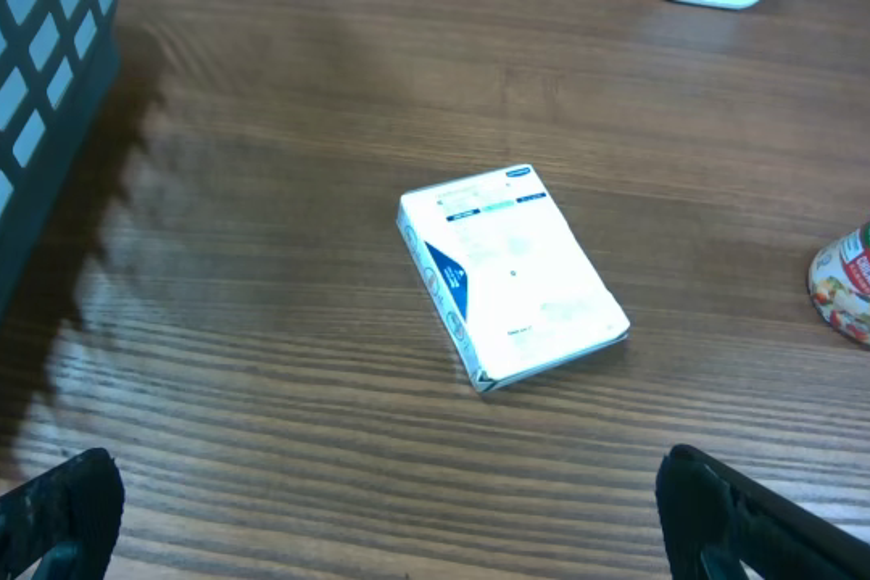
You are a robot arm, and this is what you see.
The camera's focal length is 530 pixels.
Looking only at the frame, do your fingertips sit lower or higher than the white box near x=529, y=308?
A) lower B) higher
A) lower
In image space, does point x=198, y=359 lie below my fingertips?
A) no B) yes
A) no
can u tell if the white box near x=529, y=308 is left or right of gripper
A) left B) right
B) right
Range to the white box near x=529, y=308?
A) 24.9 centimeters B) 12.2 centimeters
A) 24.9 centimeters
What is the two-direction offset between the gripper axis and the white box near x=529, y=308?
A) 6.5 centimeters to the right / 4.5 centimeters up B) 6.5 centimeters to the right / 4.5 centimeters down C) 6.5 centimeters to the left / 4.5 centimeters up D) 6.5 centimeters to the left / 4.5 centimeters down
B) 6.5 centimeters to the right / 4.5 centimeters down
